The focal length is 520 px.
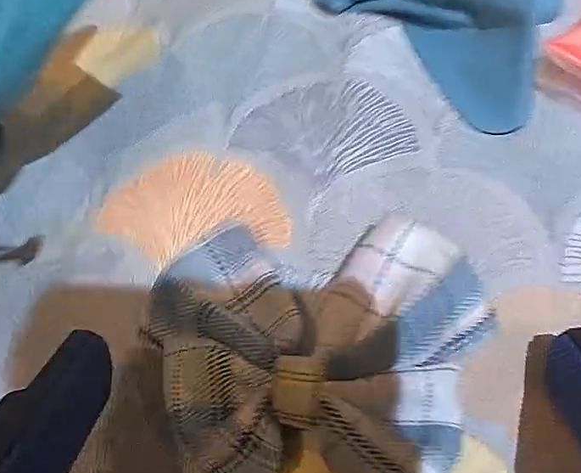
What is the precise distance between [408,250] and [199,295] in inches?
1.93

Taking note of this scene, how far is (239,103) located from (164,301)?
0.07m

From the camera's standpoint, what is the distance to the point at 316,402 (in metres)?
0.10

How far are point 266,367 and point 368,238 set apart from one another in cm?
3.9

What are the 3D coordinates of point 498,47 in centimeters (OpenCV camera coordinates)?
(6.5, -5.8, 14.6)

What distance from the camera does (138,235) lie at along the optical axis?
0.14 m

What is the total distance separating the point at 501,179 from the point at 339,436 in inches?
3.13

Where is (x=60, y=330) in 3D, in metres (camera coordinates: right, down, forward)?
(-0.064, 0.027, 0.134)

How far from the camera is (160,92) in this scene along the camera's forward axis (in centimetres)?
17.4

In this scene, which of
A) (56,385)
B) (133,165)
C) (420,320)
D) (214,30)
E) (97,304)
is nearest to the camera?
(56,385)

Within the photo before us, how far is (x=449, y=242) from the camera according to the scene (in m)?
0.12

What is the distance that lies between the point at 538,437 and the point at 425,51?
12.2cm

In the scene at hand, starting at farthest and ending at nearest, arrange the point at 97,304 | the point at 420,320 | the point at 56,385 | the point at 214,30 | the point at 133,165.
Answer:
the point at 214,30 > the point at 133,165 > the point at 97,304 > the point at 420,320 > the point at 56,385

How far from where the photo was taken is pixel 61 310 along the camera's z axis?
0.450 feet

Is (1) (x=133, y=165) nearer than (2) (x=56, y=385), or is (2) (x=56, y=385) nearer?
(2) (x=56, y=385)

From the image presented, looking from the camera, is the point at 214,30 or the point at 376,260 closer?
the point at 376,260

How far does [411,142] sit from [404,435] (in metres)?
0.08

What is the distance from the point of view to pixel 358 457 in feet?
0.32

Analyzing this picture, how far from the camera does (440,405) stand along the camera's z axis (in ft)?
0.33

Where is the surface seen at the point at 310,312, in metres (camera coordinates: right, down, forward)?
(0.005, 0.018, 0.123)

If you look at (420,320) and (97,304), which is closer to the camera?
(420,320)

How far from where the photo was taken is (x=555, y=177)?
129mm

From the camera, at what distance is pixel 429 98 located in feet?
0.49
